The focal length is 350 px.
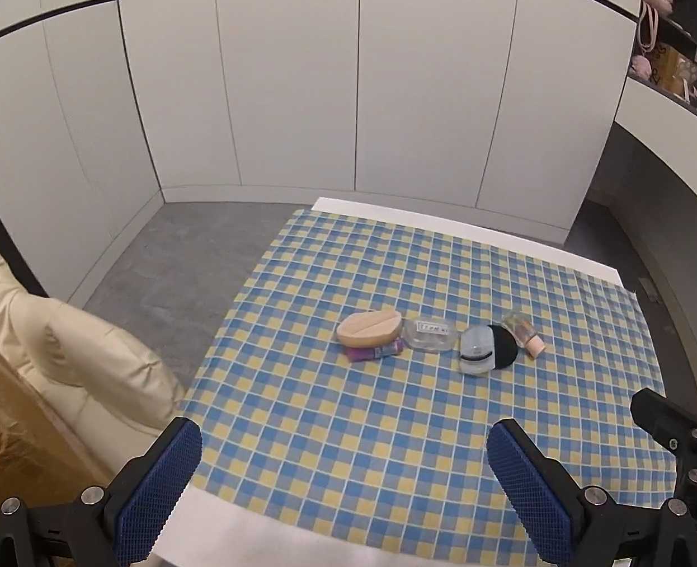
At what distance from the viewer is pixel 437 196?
1261 millimetres

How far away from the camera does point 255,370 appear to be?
335 mm

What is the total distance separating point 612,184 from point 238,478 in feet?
7.217

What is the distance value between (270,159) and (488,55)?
34.42 inches

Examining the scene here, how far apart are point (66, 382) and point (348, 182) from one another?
3.748 ft

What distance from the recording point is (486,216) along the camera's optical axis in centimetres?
127.8

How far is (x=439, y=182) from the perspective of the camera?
1216mm

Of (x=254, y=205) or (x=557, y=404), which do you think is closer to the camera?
(x=557, y=404)

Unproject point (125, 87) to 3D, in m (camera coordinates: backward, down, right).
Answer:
(-0.986, -0.812, -0.864)

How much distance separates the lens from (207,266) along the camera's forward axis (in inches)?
44.47

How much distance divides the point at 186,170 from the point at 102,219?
42.7cm

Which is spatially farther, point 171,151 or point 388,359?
point 171,151

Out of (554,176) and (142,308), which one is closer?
(142,308)

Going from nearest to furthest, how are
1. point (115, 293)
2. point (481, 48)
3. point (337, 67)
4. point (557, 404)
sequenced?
point (557, 404) → point (481, 48) → point (337, 67) → point (115, 293)

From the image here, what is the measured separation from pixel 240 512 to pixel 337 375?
163 millimetres

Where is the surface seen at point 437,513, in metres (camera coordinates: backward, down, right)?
(-0.237, 0.192, 0.078)

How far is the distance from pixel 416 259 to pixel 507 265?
0.139 meters

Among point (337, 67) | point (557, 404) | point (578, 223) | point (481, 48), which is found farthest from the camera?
point (578, 223)

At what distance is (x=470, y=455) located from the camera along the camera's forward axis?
0.899 ft

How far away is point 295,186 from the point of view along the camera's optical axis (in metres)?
1.327

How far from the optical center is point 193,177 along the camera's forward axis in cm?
134.2

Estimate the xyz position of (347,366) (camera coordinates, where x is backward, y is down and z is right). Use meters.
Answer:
(-0.341, 0.084, -0.001)

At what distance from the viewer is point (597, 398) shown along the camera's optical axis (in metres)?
0.309
